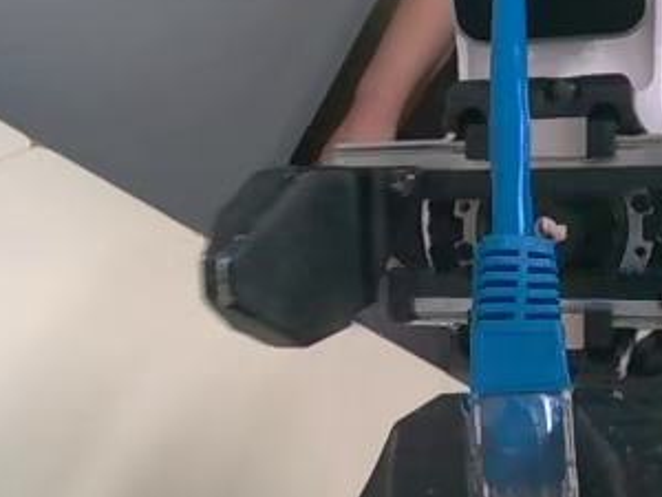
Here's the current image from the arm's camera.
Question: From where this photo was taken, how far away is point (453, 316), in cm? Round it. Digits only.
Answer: 18

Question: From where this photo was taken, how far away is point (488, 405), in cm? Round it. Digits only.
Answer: 9

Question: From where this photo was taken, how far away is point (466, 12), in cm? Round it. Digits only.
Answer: 19

